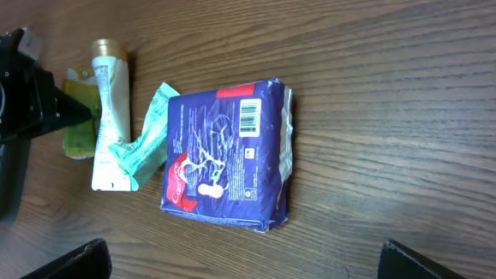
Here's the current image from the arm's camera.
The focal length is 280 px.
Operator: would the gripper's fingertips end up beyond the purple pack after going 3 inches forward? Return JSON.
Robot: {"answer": false}
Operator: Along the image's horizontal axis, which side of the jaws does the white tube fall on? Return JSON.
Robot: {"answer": "left"}
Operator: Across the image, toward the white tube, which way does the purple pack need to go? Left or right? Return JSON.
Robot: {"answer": "left"}
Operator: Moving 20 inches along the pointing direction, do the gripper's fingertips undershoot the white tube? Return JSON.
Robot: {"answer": false}
